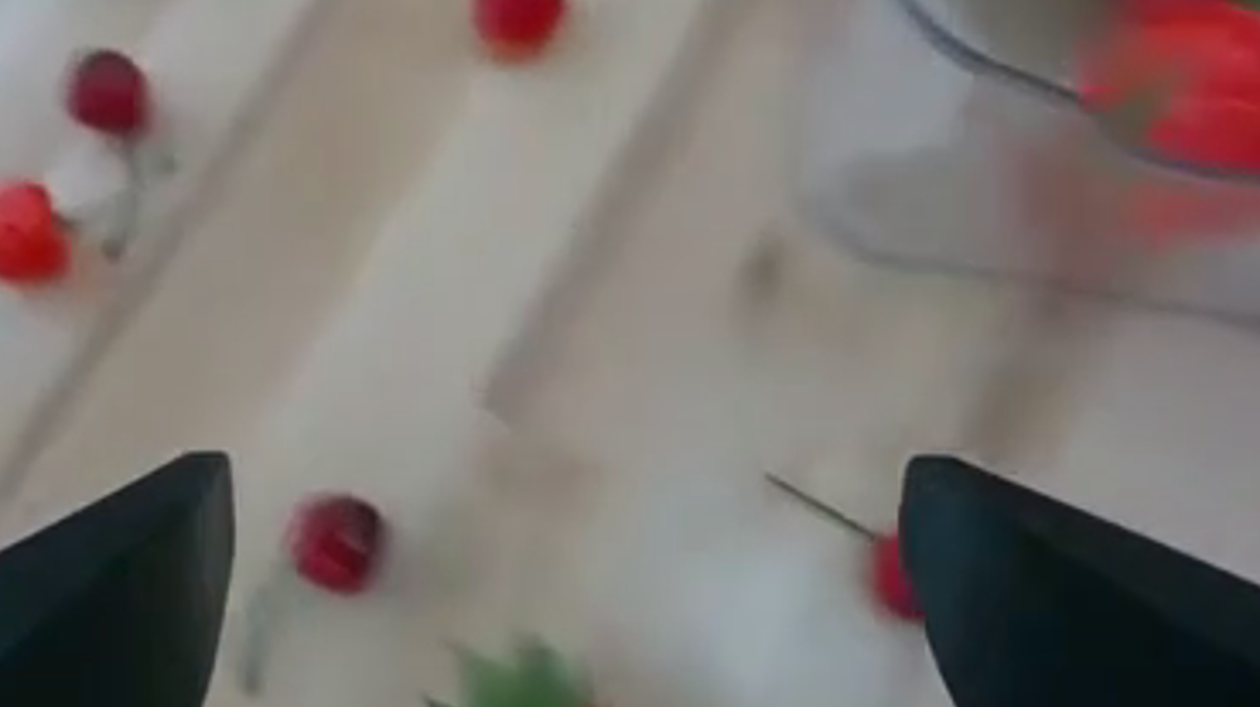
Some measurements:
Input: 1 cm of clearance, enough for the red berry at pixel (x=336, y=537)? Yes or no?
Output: No
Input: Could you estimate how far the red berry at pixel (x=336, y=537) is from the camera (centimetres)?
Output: 25.1 cm, roughly.
